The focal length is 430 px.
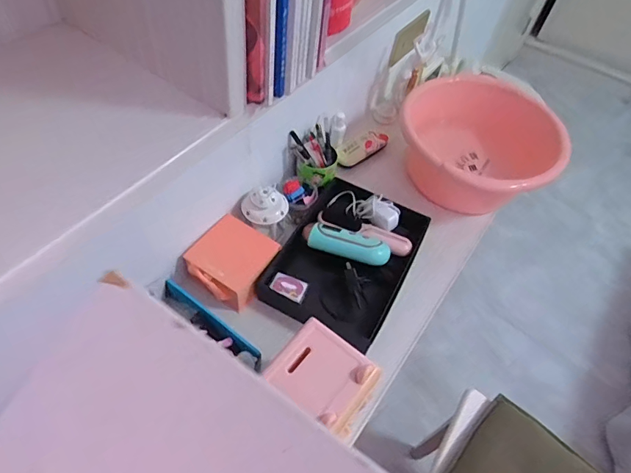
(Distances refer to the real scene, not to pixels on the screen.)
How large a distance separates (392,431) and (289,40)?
4.353 feet

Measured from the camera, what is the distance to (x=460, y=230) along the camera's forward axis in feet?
3.095

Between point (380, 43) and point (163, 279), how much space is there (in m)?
0.711

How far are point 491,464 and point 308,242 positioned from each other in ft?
2.084

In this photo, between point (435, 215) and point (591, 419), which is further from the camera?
point (591, 419)

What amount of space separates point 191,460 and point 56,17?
37.2 cm

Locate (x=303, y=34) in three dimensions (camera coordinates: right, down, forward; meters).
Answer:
(-0.010, -0.149, 0.319)

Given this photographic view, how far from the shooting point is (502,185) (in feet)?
2.738

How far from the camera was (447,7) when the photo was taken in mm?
1197

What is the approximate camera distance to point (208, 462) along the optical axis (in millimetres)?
220

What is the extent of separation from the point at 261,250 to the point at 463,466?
2.124ft

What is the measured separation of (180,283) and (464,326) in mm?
1190

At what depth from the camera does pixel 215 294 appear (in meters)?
0.725

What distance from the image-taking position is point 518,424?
97.6 centimetres

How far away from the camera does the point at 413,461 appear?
1.274 m

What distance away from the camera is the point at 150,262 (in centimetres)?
70.9

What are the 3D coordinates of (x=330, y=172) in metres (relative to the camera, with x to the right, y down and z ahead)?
(0.031, -0.133, 0.909)

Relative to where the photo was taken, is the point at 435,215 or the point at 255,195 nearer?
the point at 255,195

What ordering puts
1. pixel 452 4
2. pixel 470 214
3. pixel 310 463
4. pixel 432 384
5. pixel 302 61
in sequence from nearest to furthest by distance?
pixel 310 463 < pixel 302 61 < pixel 470 214 < pixel 452 4 < pixel 432 384

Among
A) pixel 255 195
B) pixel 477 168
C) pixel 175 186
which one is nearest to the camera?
pixel 175 186

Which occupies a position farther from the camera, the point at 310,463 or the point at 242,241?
the point at 242,241

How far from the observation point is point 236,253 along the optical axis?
0.777m

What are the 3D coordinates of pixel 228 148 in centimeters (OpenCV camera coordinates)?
(-14.7, -14.8, 72.9)
